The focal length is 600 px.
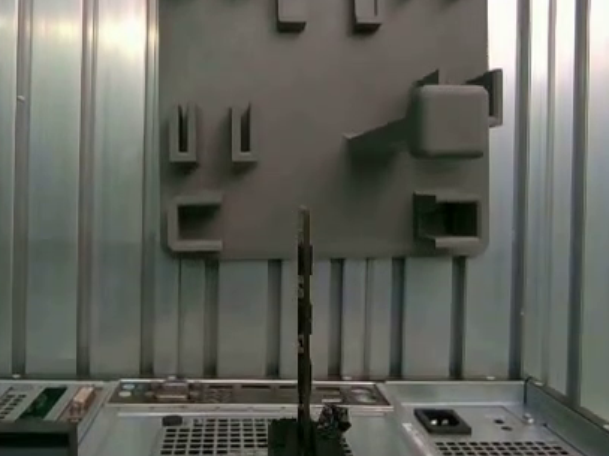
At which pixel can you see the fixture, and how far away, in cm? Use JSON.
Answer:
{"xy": [320, 59], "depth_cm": 36.5}

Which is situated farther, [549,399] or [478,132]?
[549,399]

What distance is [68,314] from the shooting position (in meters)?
0.36

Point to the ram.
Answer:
(304, 280)

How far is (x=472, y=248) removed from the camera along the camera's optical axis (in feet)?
1.26

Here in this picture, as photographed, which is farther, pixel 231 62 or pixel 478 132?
pixel 231 62

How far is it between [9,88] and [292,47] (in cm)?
17.6

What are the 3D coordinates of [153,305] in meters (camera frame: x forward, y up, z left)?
(0.368, -0.048, 0.094)

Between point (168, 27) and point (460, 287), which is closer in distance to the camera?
point (168, 27)

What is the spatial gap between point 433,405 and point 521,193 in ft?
0.48

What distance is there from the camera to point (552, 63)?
39.2 centimetres

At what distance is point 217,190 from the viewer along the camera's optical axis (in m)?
0.36

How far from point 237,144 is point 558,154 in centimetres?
21.2

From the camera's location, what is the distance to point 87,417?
0.970 feet

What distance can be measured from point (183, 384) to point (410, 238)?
16.5cm

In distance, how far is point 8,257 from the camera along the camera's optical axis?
354mm

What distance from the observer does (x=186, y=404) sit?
0.32 metres

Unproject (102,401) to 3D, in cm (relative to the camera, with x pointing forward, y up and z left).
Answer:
(32.0, -9.4, 11.0)

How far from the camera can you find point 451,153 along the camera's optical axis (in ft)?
0.78
